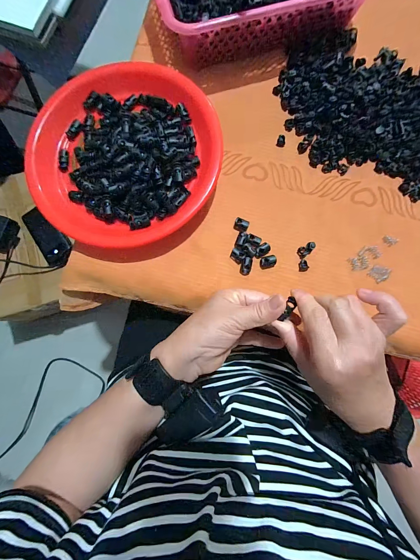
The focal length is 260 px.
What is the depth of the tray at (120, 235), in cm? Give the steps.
Edges: (25, 155), (222, 155)
Physical size ≈ 27.3 cm
Apparent size = 222 - 25 = 197 px
Depth = focal length * physical size / apparent size = 260 * 27.3 / 197 = 36.0 cm
